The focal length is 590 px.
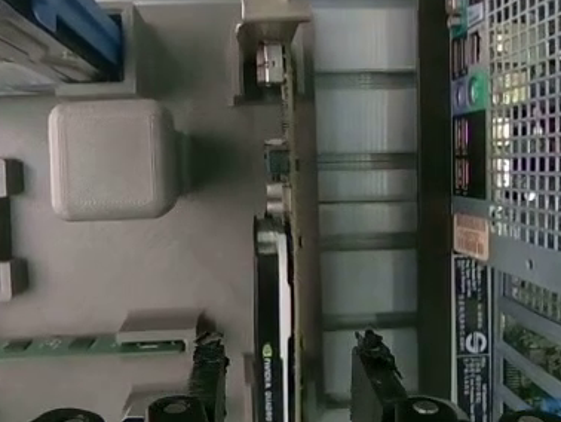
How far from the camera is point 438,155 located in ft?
0.900

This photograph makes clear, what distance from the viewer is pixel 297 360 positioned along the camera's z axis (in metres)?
0.214

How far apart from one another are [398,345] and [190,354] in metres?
0.105

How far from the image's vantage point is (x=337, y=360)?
0.974ft

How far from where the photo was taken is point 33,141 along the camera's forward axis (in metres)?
0.271

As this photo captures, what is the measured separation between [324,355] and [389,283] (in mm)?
49

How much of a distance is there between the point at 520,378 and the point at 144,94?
0.661 feet

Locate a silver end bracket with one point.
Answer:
(267,43)

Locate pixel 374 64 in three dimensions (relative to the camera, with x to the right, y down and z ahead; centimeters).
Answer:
(4.6, -7.2, 28.6)

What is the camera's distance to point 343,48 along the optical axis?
28.5 cm

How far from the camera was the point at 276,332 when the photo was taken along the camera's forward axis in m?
0.211

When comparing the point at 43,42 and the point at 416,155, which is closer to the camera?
the point at 43,42

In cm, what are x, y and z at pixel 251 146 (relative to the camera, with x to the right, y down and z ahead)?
(-1.4, -3.1, 28.0)

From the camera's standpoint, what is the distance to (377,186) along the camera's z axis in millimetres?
291

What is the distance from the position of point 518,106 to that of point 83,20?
154mm

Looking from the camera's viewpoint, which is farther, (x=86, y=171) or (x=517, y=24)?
(x=517, y=24)

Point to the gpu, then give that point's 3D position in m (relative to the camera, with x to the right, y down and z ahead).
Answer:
[279, 327], at (0.000, 0.041, 0.211)

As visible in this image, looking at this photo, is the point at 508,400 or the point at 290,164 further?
the point at 508,400

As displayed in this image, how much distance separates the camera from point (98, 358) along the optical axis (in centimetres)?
27.8
